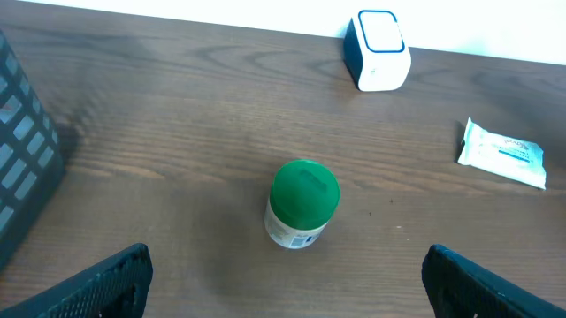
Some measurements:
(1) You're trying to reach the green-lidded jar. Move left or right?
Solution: right
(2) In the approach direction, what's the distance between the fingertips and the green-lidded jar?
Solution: 151 mm
